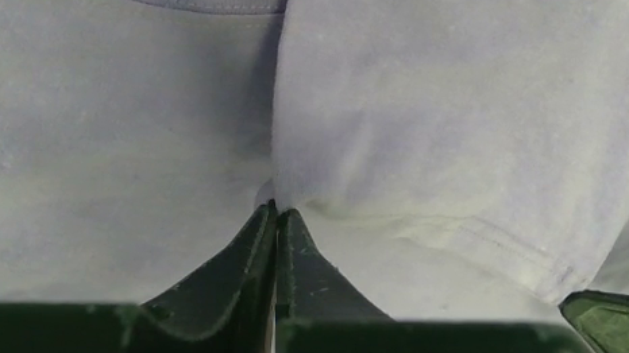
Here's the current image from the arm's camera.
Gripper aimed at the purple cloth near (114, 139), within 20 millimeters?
No

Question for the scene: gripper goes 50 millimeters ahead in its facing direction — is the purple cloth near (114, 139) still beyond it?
No

